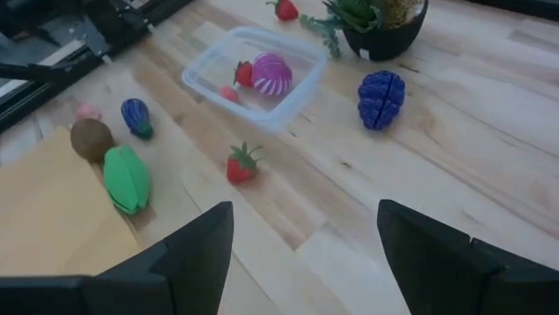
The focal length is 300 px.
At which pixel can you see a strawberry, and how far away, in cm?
[242, 164], 32.6 cm

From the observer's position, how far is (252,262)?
28.9cm

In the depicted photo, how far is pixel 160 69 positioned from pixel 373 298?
18.95 inches

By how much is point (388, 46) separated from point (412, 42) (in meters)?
0.061

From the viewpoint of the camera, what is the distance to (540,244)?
23.6 cm

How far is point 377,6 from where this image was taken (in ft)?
1.021

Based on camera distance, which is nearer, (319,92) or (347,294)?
(347,294)

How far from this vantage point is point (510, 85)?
323 millimetres

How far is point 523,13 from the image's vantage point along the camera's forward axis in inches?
14.81

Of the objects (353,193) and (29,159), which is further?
(29,159)

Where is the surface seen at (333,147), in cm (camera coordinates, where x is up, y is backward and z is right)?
(1.1, -33.8, 6.1)

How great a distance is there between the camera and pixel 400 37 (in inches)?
13.77

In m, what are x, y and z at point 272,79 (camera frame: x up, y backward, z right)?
(0.096, -0.373, -0.009)

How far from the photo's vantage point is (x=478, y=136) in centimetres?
30.0

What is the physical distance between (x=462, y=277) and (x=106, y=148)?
0.451 metres

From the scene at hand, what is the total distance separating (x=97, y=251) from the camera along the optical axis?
330 millimetres

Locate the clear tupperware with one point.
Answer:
(253,74)

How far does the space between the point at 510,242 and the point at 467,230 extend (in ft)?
0.099

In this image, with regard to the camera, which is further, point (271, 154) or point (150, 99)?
point (150, 99)
